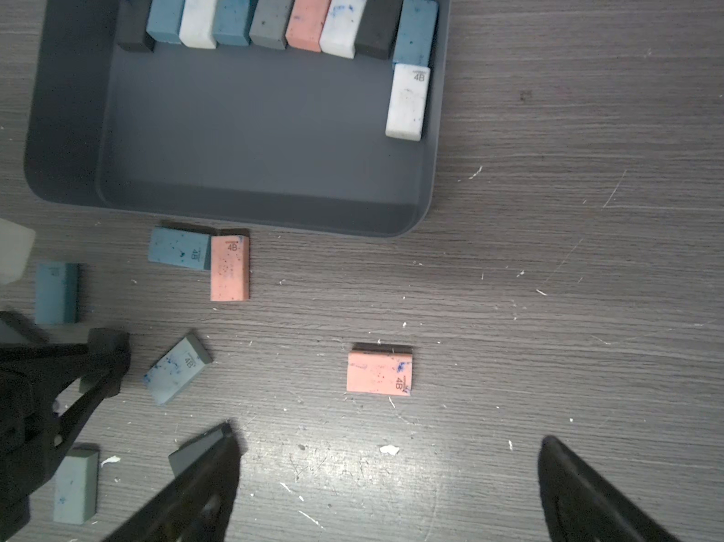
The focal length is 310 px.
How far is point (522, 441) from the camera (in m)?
0.20
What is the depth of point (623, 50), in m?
0.21
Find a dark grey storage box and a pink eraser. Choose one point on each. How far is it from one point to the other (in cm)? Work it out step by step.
Dark grey storage box: at (254, 141), depth ≈ 23.2 cm
Pink eraser: at (378, 372), depth ≈ 20.8 cm
Difference across the image ≈ 18.2 cm
Depth difference = 23.2 − 20.8 = 2.4 cm
Straight-line distance = √(difference across the image² + depth difference²) = √(18.2² + 2.4²) = 18.4 cm
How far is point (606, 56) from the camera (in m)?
0.21
